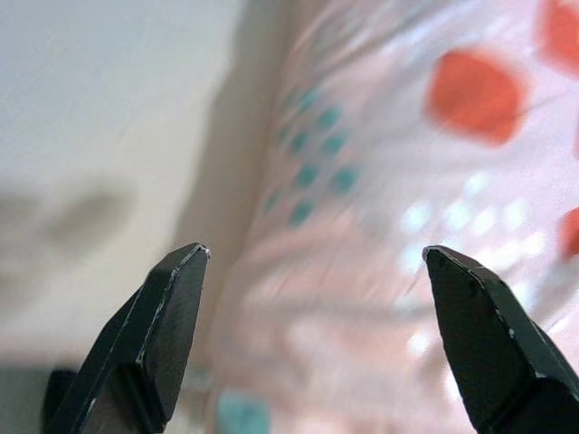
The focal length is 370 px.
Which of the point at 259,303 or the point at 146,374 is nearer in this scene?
the point at 146,374

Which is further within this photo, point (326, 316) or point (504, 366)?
point (326, 316)

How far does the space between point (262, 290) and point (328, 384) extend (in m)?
0.055

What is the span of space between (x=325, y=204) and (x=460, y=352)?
0.394 feet

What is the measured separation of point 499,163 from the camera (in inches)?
7.67

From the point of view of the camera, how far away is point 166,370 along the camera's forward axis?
0.077m

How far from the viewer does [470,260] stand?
0.098 metres

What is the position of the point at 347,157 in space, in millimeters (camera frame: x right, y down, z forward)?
(31, -33, 208)

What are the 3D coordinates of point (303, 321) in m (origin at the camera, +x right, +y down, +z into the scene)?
(0.005, 0.049, 0.172)

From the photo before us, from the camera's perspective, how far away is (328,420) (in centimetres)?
15.4

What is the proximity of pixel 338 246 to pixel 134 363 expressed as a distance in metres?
0.129

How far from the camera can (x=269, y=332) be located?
17.4 cm

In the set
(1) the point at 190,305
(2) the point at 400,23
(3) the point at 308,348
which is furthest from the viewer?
(2) the point at 400,23

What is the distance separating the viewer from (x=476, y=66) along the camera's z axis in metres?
0.214

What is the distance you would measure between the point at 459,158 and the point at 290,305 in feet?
0.383

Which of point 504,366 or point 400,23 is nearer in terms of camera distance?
point 504,366

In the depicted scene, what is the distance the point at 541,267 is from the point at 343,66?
0.537 feet

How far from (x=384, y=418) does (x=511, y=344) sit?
0.099 m

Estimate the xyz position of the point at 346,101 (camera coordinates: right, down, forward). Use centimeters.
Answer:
(3.3, -7.1, 22.5)

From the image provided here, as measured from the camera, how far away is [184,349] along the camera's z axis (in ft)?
0.295

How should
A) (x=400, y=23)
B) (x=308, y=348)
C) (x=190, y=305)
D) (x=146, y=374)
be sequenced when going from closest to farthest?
(x=146, y=374) → (x=190, y=305) → (x=308, y=348) → (x=400, y=23)

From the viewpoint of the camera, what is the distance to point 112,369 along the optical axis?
0.212 feet

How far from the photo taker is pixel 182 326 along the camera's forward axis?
8.8 centimetres
